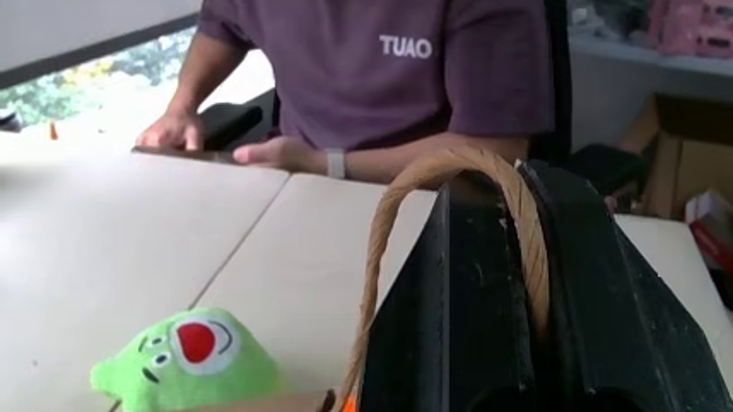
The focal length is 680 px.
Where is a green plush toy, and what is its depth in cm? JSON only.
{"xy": [193, 361], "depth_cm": 35.2}
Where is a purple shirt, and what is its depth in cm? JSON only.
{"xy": [410, 38], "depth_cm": 84.1}
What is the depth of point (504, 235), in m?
0.07
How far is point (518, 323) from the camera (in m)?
0.06
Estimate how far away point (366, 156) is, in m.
0.94
